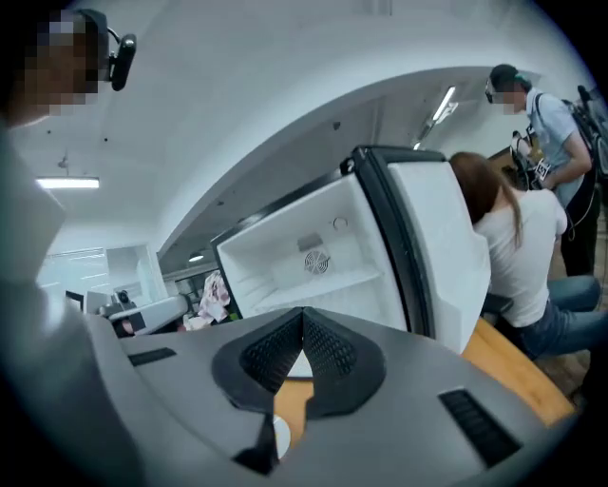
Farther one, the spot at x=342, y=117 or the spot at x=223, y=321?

The farther one is the spot at x=342, y=117.

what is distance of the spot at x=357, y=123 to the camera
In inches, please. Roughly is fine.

Roughly 87 inches from the viewpoint.

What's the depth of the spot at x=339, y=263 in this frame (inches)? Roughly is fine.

18 inches or so.

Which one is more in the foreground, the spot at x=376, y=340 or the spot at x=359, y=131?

It's the spot at x=376, y=340.

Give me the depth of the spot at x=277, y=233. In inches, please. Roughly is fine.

It's roughly 17 inches from the lens.

